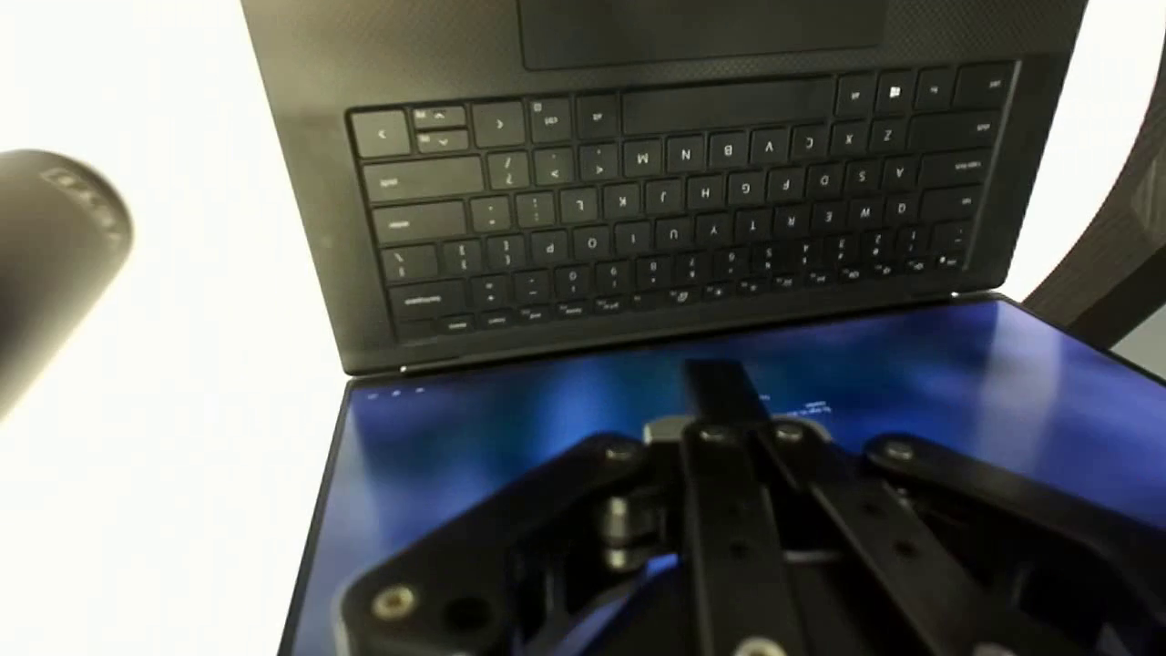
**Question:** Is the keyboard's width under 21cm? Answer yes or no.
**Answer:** Yes.

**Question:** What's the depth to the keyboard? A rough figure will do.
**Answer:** 29cm.

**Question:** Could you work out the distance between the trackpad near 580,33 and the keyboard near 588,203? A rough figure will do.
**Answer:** 7cm.

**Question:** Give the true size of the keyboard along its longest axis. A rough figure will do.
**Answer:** 29cm.

